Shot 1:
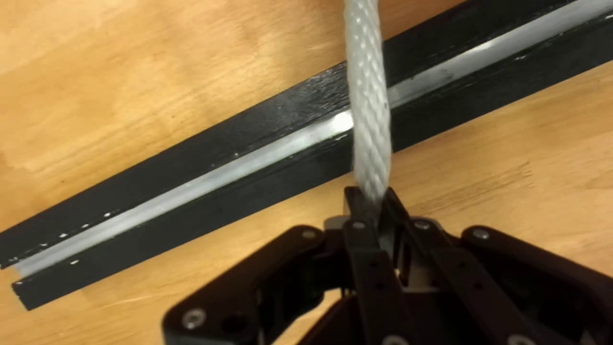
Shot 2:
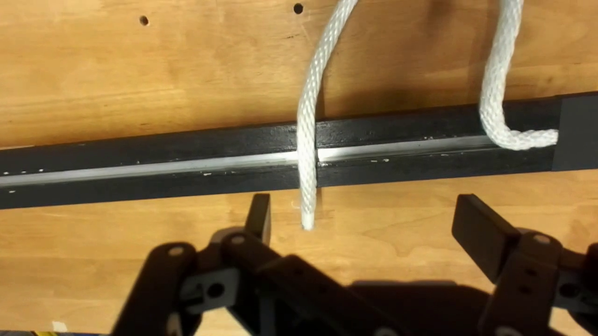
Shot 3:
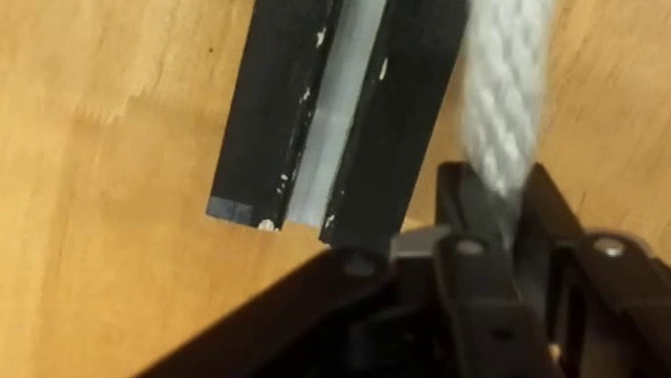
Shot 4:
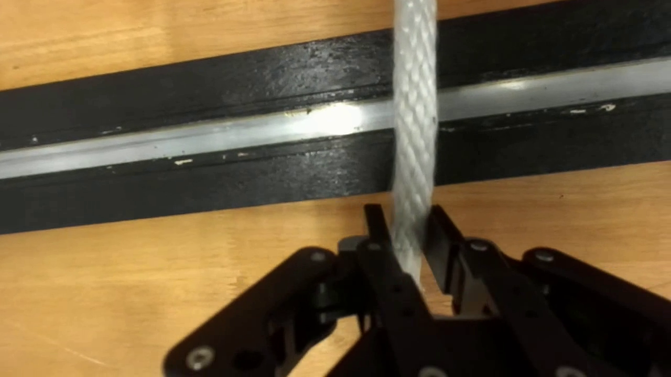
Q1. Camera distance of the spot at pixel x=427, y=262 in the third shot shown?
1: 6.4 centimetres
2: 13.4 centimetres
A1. 2

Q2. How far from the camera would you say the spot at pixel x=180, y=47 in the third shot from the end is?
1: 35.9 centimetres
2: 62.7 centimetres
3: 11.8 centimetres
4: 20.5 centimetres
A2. 1

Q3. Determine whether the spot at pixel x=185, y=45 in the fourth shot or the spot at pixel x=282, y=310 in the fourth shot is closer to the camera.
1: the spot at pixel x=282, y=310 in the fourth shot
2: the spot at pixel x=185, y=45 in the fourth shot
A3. 1

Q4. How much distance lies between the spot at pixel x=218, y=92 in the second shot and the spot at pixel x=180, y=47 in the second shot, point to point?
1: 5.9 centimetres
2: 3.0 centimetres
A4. 1

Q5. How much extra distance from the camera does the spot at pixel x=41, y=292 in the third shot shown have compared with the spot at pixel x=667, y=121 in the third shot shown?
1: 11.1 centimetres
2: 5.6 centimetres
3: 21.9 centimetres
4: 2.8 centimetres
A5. 2

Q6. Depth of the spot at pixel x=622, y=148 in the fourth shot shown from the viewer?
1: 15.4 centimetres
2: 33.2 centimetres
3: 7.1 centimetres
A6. 1

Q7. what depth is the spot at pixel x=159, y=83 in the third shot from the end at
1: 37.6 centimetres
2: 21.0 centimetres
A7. 1

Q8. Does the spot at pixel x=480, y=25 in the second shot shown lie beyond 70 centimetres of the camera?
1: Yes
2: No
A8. 2

